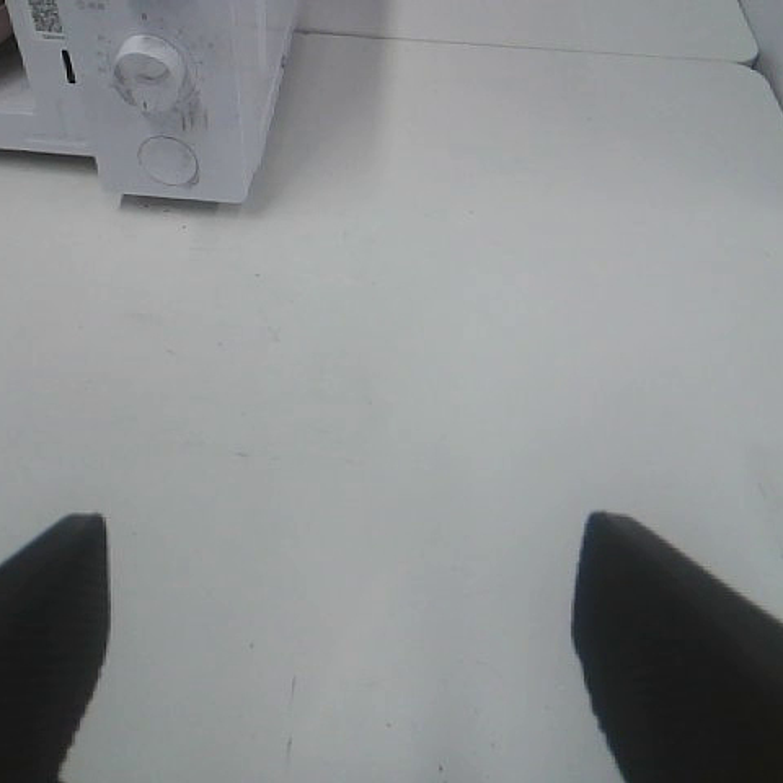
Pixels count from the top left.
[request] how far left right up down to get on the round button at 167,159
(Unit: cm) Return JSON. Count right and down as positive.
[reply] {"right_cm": -10.1, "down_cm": -0.9}
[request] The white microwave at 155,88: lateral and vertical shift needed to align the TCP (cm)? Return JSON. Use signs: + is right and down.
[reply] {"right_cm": -9.5, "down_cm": -5.1}
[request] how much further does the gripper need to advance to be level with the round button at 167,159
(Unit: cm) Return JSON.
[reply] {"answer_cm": 40.9}
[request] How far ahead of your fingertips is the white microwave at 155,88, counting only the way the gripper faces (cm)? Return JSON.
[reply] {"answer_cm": 36.5}
